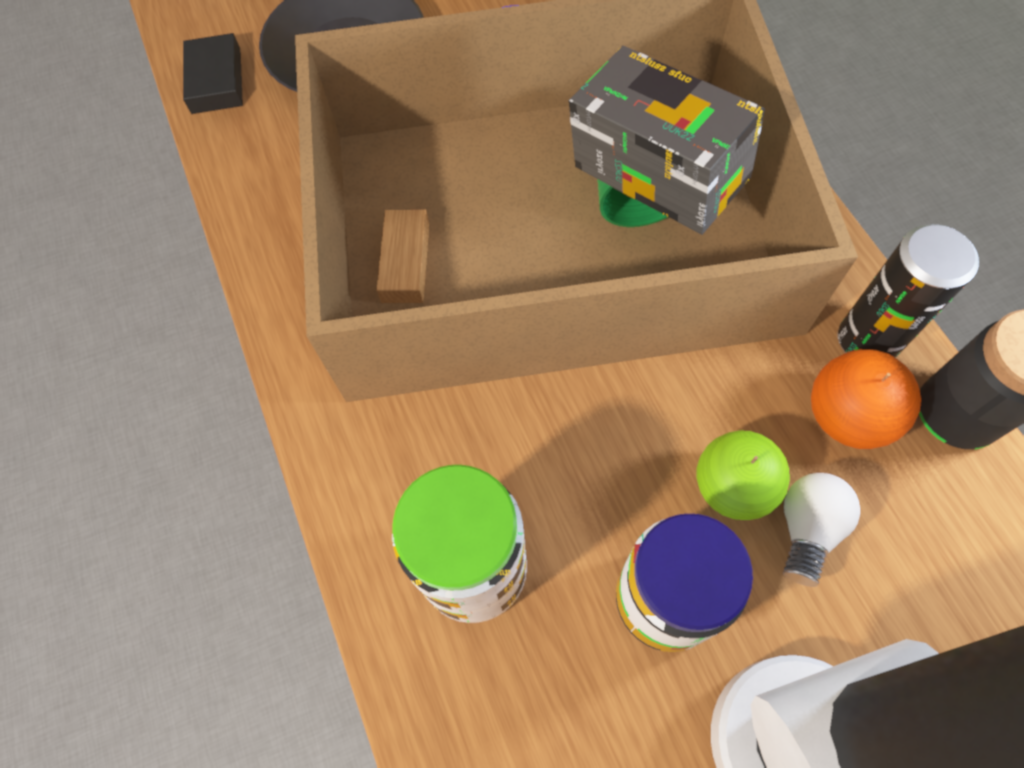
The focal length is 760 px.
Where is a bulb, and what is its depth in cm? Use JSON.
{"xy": [817, 523], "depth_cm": 54.8}
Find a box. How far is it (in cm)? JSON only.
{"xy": [664, 137], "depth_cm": 54.8}
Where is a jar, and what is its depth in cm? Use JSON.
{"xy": [683, 582], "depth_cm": 46.4}
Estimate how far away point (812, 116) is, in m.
1.749
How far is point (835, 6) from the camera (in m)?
1.889
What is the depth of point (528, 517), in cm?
60.3
